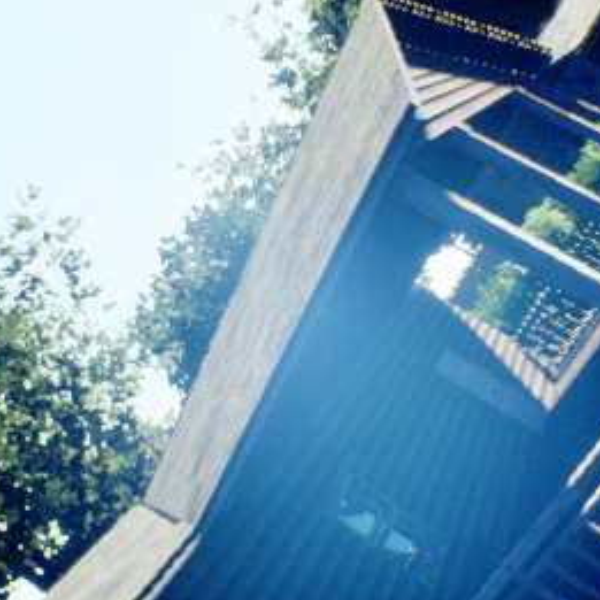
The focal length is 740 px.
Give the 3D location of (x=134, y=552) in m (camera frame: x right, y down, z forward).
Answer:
(-1.93, 2.89, 8.61)

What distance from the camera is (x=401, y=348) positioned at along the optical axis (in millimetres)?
14053

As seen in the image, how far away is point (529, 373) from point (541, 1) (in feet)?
108

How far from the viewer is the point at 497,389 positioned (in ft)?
47.1

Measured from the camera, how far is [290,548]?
29.4ft

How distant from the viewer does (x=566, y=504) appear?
610 cm

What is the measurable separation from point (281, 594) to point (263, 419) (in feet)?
10.0

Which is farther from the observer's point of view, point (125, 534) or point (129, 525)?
point (129, 525)

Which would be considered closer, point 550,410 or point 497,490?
point 497,490

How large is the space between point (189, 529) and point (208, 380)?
4.38 meters

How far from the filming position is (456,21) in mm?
11852

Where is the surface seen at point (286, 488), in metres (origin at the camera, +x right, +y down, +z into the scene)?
(-0.21, 2.42, 9.73)

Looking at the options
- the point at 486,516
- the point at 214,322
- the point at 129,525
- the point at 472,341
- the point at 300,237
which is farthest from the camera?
the point at 214,322

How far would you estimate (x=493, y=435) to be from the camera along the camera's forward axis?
12.9 m

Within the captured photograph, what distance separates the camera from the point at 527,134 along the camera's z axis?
33.9 metres

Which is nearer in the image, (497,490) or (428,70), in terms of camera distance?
(428,70)

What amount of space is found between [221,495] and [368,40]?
5.04m

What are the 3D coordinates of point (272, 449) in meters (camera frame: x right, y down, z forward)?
(-0.37, 1.84, 9.32)

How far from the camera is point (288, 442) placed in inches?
413

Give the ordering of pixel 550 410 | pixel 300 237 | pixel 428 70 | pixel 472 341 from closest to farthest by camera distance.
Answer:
pixel 300 237 → pixel 428 70 → pixel 550 410 → pixel 472 341

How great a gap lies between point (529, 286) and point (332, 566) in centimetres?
1242

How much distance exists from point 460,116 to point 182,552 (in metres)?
5.52

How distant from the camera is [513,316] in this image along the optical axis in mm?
20101
